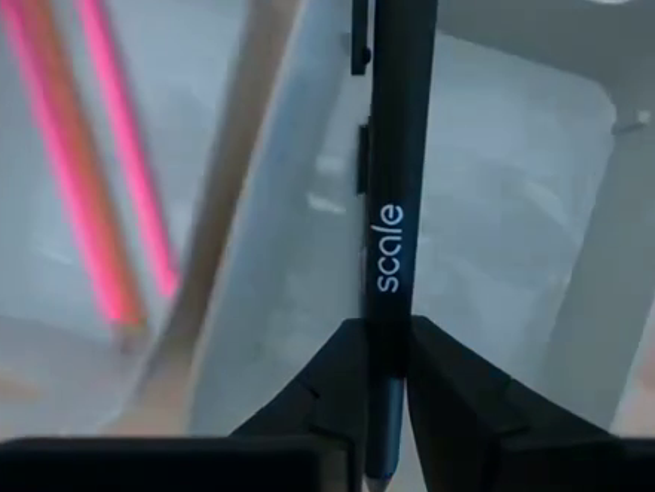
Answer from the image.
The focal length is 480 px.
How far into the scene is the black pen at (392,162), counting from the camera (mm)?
85 millimetres
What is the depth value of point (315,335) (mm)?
213 millimetres
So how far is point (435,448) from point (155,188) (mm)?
174 millimetres
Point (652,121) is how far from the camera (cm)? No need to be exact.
18 centimetres
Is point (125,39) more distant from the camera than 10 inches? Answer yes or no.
No
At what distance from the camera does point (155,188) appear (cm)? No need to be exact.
21 centimetres
